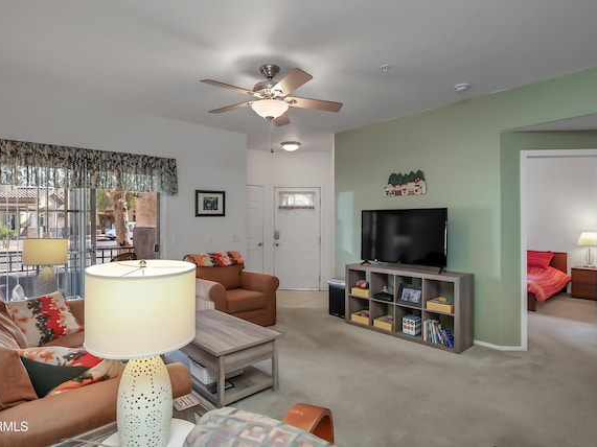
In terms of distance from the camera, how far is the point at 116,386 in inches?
53.1

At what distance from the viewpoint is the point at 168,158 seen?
452 cm

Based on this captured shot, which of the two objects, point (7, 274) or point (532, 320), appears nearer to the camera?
point (7, 274)

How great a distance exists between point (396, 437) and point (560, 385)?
1626mm

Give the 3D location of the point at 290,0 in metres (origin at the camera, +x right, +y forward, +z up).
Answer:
(-0.05, 2.06, 1.32)

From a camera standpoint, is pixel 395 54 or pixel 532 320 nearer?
pixel 395 54

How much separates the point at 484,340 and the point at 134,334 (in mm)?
3753

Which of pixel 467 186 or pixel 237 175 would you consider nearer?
pixel 467 186

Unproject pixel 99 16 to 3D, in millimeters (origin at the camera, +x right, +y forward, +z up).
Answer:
(-1272, 2192, 1327)

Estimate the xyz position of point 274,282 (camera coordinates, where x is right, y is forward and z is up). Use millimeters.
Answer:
(-306, 4371, -741)

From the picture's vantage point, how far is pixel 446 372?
3083mm

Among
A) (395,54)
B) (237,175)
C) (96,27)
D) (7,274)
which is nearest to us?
(96,27)

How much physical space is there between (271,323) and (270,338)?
1.72m

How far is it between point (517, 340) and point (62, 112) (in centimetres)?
533

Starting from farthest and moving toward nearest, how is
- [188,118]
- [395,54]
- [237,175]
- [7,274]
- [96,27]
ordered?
[237,175] → [188,118] → [7,274] → [395,54] → [96,27]

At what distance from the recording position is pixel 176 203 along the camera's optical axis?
464 cm

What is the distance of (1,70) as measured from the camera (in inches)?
117

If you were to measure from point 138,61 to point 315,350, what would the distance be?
310 cm

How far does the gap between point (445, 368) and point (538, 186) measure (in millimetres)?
5063

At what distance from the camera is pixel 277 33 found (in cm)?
242

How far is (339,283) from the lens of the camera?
478 cm

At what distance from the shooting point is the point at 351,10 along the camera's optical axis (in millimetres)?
2168

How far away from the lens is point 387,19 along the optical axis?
2.26m
